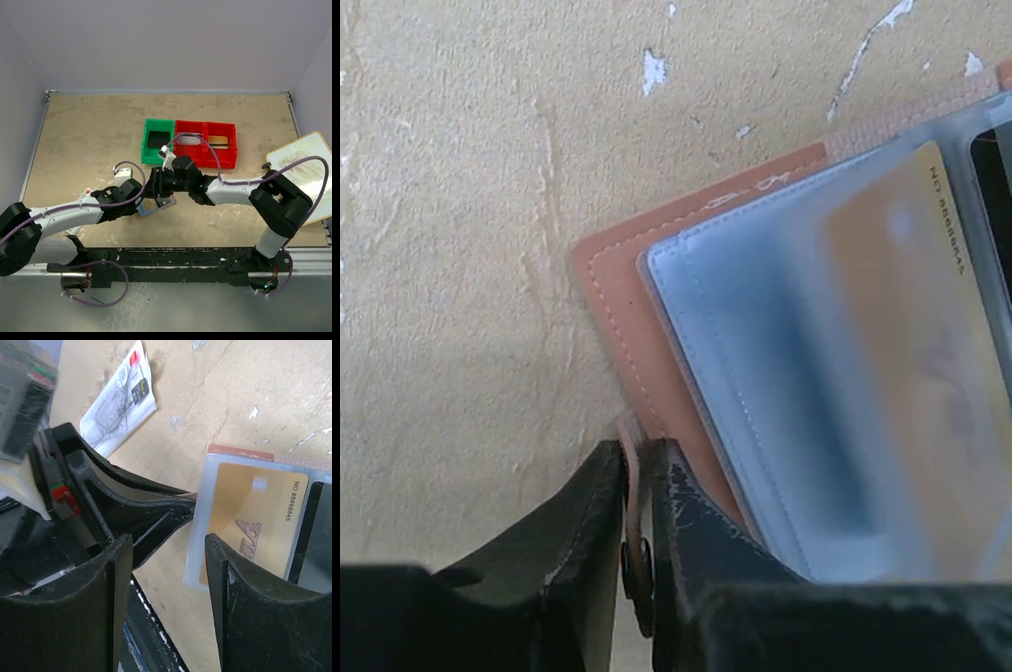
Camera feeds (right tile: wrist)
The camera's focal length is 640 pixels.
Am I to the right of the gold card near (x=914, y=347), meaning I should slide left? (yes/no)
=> no
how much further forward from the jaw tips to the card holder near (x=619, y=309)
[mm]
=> Still 22 millimeters.
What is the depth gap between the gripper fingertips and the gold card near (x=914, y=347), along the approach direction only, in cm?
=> 1.7 centimeters along the approach axis.
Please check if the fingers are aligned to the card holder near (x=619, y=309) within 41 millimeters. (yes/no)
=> yes
